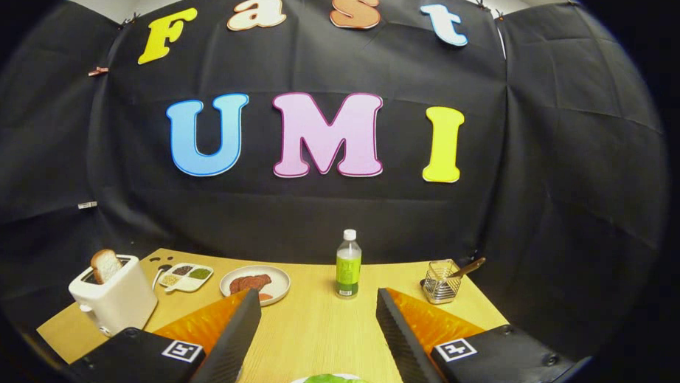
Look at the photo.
Which of these is closer to the viewer: the green label seen at (348, 274) or point (164, 50)? Reply in plain English. The nearer one is the green label seen at (348, 274).
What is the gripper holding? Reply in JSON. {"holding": null}
Depth estimate for the round white plate seen at (281, 279), please. (in centimeters) Reply in plain English. Somewhere near 64.2 cm.
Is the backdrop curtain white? No, the backdrop curtain is black.
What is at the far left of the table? It is a white toaster with a slice of bread in it.
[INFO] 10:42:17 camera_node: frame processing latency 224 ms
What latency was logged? The logged frame processing latency was 224 ms.
